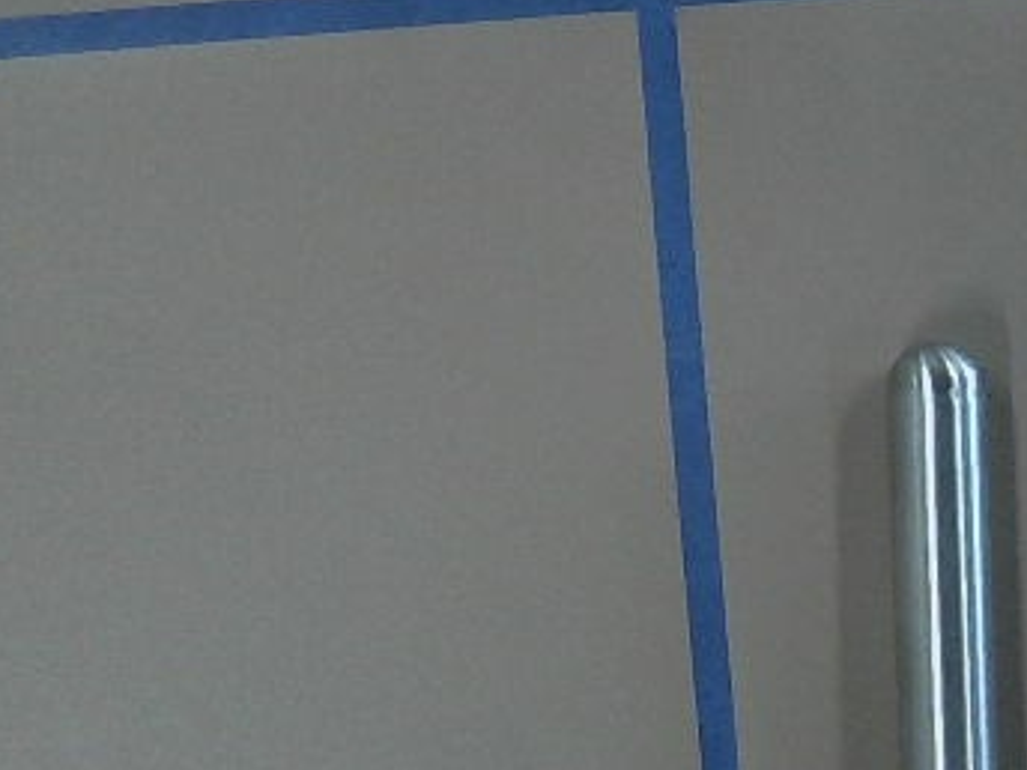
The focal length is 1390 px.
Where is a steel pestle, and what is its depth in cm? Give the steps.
Pixel: (950, 696)
Endpoints: (902, 729), (995, 727)
Size in the image = √((995 − 902)² + (729 − 727)²) = 93 px
Actual size ≈ 2.4 cm
Depth = focal length × actual size ÷ size in the image = 1390 × 2.4 ÷ 93 = 35.9 cm
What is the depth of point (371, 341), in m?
0.355
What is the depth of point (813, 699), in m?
0.366
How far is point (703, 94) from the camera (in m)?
0.355
